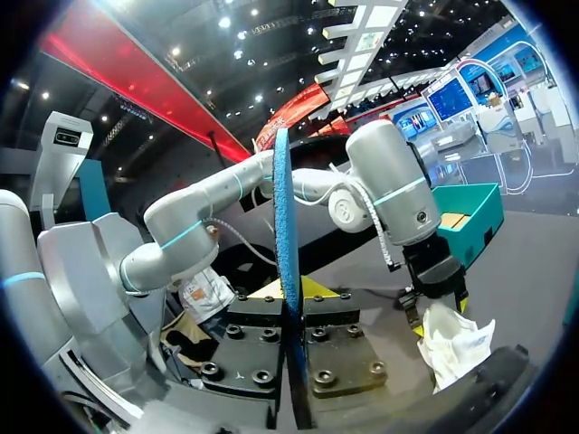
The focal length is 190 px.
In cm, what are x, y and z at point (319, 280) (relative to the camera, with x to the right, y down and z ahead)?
(12.7, 35.3, 88.4)

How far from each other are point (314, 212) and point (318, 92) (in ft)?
17.837

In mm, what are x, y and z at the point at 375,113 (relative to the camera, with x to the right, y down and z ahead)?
(3403, -3939, 6755)

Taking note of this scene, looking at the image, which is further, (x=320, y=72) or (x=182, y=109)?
(x=320, y=72)

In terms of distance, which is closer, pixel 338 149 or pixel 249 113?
pixel 338 149

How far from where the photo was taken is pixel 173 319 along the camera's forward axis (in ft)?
5.159

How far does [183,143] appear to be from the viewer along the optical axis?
5881 millimetres

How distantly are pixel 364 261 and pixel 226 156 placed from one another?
6669 mm

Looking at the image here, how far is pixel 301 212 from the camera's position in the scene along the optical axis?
267.7cm

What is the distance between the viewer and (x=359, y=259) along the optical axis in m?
0.866

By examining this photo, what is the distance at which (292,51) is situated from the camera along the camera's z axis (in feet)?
14.735

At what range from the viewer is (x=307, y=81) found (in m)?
6.139

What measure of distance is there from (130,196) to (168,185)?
186.5cm

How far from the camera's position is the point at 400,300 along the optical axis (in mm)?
264

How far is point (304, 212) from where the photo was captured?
267.7cm

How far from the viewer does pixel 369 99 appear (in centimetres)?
679.8

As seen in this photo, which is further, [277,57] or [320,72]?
[320,72]

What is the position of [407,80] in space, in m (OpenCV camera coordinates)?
(4.941, -5.582, 5.855)

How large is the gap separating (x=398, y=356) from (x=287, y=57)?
6724mm

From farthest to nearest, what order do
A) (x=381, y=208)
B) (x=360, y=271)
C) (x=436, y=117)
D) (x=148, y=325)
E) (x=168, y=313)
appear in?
(x=436, y=117), (x=168, y=313), (x=360, y=271), (x=148, y=325), (x=381, y=208)

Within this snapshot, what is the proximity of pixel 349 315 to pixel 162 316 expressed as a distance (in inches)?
25.35

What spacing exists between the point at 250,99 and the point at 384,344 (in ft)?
23.740

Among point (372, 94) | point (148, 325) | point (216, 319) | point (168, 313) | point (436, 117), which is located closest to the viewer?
point (148, 325)
